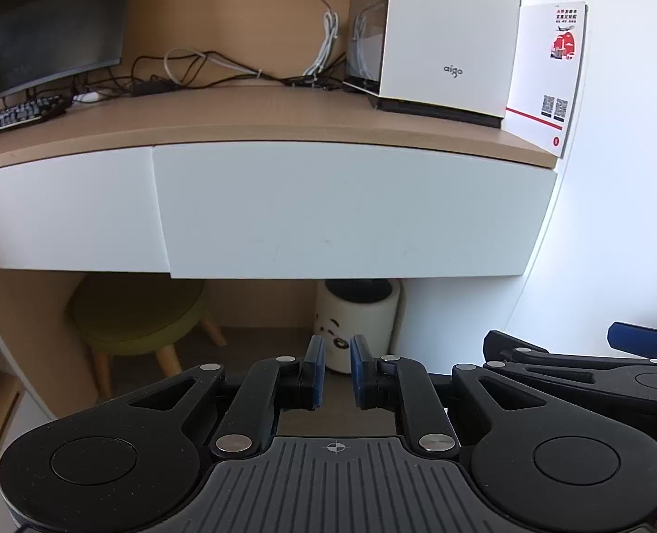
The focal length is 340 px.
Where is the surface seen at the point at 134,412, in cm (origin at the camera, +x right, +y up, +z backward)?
(-4.5, -3.4, -6.5)

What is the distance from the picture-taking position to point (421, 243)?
0.408 meters

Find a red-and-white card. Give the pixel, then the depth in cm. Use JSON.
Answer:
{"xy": [547, 75], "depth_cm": 34.3}

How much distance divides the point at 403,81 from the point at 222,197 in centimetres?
29.7

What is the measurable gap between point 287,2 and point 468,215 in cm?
70.8

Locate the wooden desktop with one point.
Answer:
(259, 117)

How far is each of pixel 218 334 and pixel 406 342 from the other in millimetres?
615

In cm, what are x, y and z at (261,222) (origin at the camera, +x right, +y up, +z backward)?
(-7.4, 4.9, -37.4)

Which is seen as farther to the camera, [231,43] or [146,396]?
[231,43]

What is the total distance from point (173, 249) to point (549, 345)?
1.646 feet

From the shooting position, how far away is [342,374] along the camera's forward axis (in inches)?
41.03

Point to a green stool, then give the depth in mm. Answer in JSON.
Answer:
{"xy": [136, 319], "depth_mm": 750}

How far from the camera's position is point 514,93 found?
42.7cm

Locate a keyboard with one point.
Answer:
(17, 115)

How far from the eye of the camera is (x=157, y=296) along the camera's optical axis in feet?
2.691

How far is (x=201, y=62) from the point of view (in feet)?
2.363

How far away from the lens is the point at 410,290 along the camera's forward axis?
0.925 m

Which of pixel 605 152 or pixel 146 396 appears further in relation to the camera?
pixel 605 152

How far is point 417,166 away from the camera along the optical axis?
13.94 inches

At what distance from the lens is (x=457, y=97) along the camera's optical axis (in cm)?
44.3

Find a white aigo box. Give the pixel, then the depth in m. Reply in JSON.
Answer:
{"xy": [448, 34], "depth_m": 0.387}
